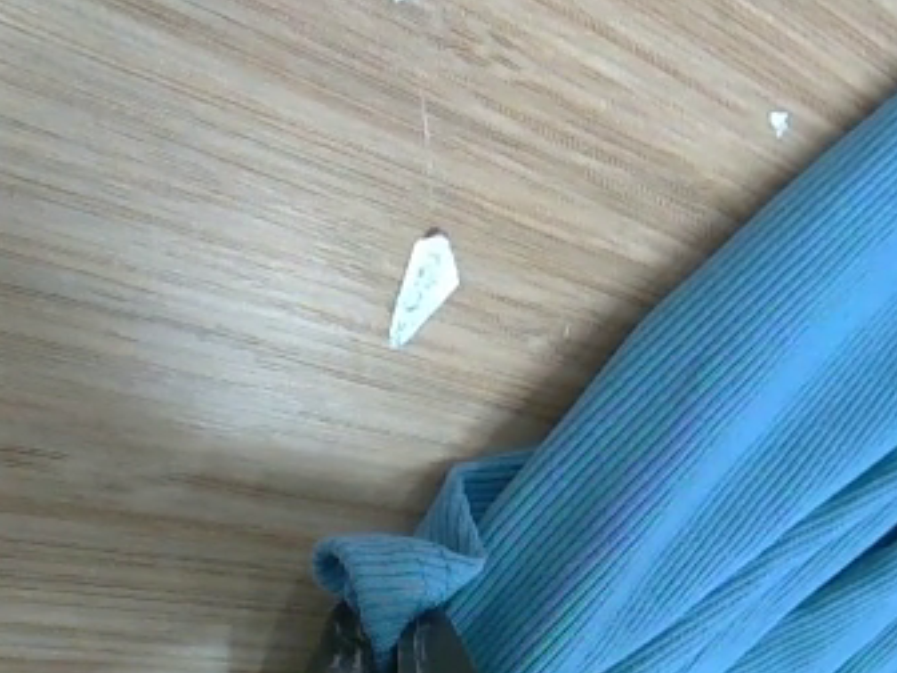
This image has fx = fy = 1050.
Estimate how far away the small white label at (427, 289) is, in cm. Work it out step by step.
Real size ≈ 1.4 cm
Endpoints: (415, 331), (444, 237)
Size in pixels = √((444 − 415)² + (331 − 237)²) = 98 px
Depth = focal length × real size / size in pixels = 1050 × 1.4 / 98 = 15.0 cm
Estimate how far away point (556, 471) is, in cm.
16.2
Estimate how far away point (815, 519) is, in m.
0.193
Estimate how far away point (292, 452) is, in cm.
14.6
